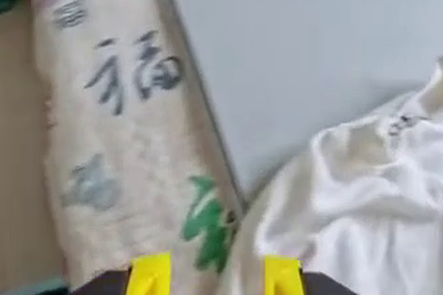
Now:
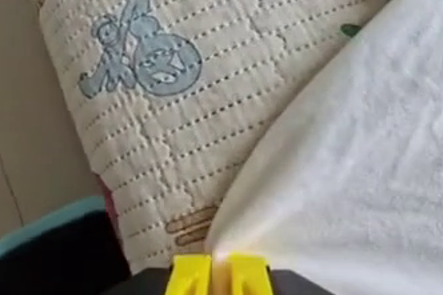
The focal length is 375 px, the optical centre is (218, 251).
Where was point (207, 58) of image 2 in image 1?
[124, 192]
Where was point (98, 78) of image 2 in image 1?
[69, 197]
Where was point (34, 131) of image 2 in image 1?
[28, 232]
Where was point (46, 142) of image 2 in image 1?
[36, 242]
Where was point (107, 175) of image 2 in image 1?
[69, 250]
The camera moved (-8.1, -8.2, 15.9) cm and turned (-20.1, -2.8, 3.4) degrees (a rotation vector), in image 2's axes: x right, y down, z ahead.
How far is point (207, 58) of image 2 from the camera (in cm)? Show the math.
Same point in image 1: (124, 192)
Lens distortion: too large to triangulate
Depth by eye ≈ 17.8 cm
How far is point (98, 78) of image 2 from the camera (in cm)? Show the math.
Same point in image 1: (69, 197)
Lens distortion: too large to triangulate
Depth by eye ≈ 19.4 cm
